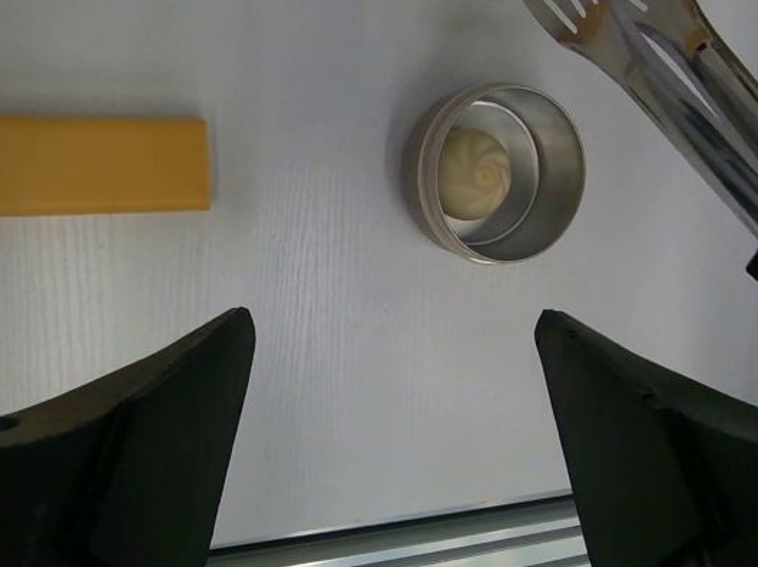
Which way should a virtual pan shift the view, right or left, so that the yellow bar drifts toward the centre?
left
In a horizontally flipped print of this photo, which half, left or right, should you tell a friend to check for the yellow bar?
right
